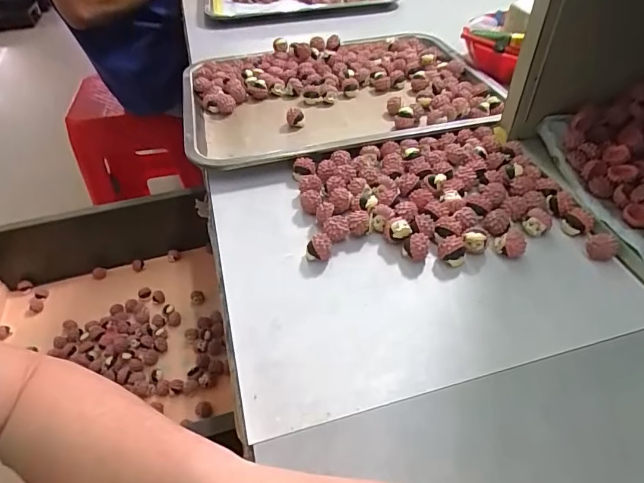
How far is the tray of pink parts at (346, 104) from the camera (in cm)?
50.9
